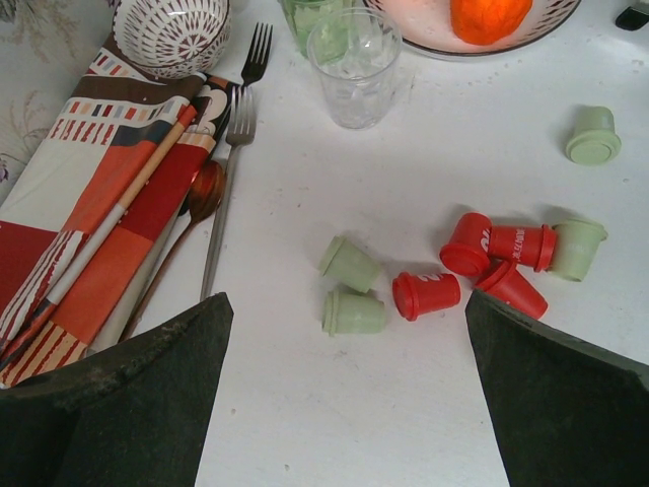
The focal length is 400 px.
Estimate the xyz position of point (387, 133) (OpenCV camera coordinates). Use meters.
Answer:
(0.057, -0.102, 0.361)

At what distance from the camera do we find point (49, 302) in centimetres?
30.5

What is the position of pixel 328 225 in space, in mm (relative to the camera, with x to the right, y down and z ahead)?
(2, -17, 339)

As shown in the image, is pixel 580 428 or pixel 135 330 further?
pixel 135 330

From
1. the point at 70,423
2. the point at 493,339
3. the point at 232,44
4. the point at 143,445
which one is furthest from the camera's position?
the point at 232,44

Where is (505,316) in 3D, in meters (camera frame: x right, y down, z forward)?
(0.049, 0.019, 0.109)

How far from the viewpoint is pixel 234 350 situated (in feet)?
1.029

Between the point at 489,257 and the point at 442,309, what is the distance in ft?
0.175

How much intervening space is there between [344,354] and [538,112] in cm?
27.2

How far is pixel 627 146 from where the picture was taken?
0.331 m

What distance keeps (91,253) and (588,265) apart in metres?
0.383

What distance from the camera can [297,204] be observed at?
1.143 feet

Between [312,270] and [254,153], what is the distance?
0.418ft

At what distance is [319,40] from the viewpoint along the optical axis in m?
0.323

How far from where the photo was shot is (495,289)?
0.907 feet

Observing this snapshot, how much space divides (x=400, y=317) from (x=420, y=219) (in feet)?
0.273

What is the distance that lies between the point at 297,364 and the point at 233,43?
331mm

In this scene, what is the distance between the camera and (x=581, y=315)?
29.3cm

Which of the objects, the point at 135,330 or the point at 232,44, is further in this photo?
the point at 232,44

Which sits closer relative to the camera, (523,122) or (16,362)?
(16,362)

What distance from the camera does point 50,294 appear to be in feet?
1.004

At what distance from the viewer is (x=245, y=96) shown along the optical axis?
0.382m

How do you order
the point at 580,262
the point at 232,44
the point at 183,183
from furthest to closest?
the point at 232,44
the point at 183,183
the point at 580,262
